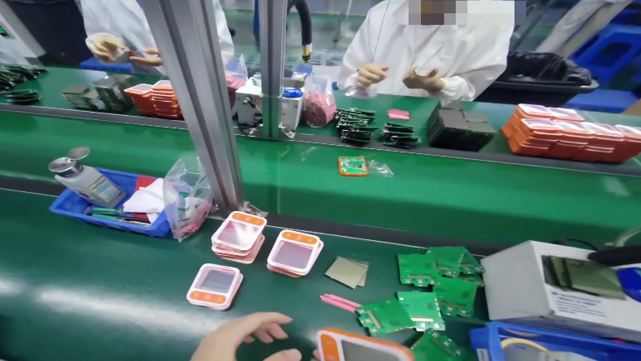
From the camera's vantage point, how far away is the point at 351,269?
423 mm

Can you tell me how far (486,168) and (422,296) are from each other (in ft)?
1.56

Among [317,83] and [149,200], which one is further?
[317,83]

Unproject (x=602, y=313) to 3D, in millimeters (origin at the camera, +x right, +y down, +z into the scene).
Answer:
(326, 208, 328)

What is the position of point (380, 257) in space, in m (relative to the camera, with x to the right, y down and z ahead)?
(0.103, 0.177, 0.454)

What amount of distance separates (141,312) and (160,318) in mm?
33

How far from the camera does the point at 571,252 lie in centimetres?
39.3

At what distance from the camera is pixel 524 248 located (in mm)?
401

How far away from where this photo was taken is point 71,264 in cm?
36.1

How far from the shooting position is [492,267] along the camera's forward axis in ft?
1.45

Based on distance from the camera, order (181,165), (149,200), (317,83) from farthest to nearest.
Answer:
(317,83) > (149,200) > (181,165)

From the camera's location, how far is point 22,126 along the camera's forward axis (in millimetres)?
1187

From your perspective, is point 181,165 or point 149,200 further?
point 149,200

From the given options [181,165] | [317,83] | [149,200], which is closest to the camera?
[181,165]

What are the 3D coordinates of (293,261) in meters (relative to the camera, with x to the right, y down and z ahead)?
(-0.036, 0.150, 0.350)

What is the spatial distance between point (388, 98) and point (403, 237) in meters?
0.74

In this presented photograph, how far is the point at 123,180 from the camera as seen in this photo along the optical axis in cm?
48.4

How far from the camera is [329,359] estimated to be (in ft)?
0.63

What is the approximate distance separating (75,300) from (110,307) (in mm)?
59

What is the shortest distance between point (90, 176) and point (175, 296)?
305 millimetres

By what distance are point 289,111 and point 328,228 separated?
414 millimetres

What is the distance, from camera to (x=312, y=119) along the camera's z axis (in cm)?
77.7

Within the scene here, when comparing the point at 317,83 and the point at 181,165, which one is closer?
the point at 181,165
